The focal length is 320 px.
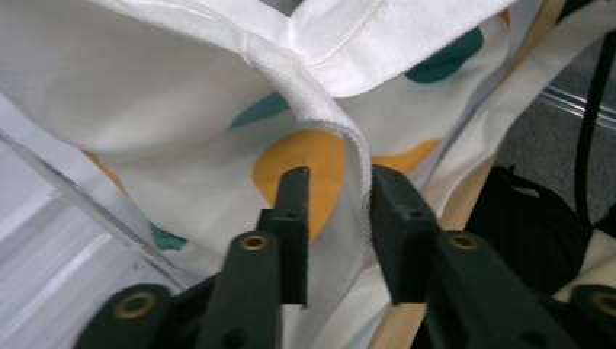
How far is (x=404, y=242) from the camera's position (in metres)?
0.076

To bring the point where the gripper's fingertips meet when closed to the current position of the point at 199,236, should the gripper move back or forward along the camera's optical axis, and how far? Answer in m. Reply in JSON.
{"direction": "forward", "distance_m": 0.035}

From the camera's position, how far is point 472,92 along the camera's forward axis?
20.4 cm

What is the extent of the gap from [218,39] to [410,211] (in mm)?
70

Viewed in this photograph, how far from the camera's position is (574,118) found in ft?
3.037

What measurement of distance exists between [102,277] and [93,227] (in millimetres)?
30

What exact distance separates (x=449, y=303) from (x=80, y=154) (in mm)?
225

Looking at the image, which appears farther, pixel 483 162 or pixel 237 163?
pixel 483 162

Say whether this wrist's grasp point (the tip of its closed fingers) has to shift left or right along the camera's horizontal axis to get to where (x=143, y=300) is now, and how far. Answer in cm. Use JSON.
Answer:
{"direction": "left", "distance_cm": 4.0}

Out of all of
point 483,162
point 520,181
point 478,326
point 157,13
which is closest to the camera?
point 478,326

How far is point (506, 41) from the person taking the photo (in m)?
0.217

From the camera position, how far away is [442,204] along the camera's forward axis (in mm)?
183

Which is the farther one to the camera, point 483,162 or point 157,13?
point 483,162

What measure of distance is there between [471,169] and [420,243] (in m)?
0.140

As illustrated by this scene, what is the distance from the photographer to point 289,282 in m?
0.078

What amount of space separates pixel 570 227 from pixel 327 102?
0.974ft

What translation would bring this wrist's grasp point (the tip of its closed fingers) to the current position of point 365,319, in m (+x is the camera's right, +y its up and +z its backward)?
(0.018, -0.062, -0.038)

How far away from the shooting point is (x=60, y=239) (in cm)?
17.2

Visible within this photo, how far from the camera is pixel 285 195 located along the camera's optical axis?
0.087 m

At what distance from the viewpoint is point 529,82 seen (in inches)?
8.26

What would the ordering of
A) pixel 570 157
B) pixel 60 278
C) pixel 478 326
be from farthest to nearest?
1. pixel 570 157
2. pixel 60 278
3. pixel 478 326

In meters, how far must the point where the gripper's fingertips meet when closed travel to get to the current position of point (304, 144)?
0.067

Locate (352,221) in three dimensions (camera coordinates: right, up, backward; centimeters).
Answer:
(1.4, -1.5, -10.4)

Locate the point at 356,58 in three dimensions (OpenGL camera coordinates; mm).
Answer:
(20, 49, -133)

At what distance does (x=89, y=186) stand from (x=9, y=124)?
0.292 feet

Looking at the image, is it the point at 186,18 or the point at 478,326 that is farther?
the point at 186,18

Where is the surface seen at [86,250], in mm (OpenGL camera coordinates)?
(-119, -41, -168)
